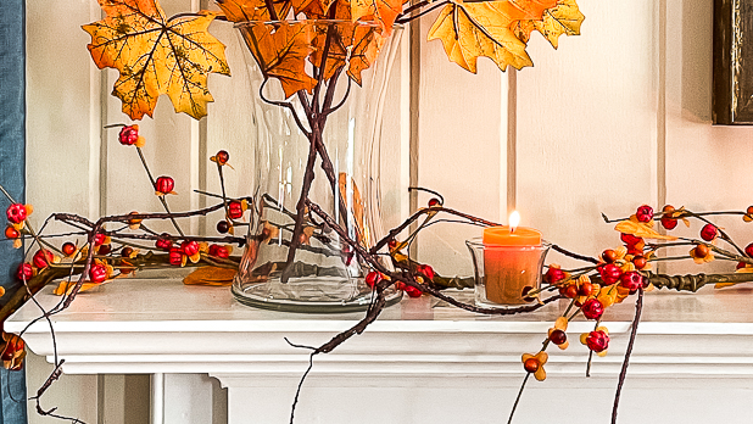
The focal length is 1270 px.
Q1. Guess how far the clear glass vase at <318, 165> is from the lens. In mm, please. Reply in plain English.
A1. Maybe 1005 millimeters.

Q2. width of the lit candle at <511, 261>, in mm? Reply in plain English.
A2. Approximately 44 millimeters.

Q3. Quick one: is the glass votive holder under 23 millimeters wide?
A3. No.

